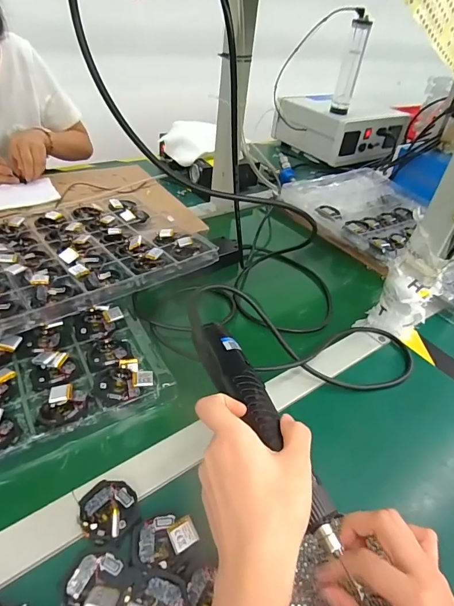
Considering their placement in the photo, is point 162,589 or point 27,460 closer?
point 162,589

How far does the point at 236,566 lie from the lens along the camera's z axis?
8.83 inches

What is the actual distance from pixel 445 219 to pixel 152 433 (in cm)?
41.9

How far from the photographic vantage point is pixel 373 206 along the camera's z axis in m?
0.870

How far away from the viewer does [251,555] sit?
223mm

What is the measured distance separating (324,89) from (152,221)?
69.3 cm

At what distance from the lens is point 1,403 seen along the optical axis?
0.413 metres

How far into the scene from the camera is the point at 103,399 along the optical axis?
414 millimetres

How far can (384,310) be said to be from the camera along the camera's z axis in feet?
1.820

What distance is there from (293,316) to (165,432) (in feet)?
0.906

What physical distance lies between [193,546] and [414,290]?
401mm

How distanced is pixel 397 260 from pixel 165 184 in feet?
1.870

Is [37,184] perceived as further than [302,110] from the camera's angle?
No

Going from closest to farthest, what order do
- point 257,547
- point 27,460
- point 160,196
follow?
point 257,547, point 27,460, point 160,196

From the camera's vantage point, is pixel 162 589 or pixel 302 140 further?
pixel 302 140

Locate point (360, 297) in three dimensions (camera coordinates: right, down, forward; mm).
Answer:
(270, -11, 766)

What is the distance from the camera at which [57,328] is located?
0.500m

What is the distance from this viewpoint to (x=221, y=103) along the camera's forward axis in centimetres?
70.6

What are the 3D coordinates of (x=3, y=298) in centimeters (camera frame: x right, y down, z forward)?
(-28.9, -0.6, 48.9)

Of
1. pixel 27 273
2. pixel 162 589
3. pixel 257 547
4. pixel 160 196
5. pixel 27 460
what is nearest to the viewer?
pixel 257 547

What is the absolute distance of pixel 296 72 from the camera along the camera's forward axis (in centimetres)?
105.2

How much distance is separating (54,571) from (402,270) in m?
0.500

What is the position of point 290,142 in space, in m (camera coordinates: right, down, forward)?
(0.196, -0.494, 1.170)
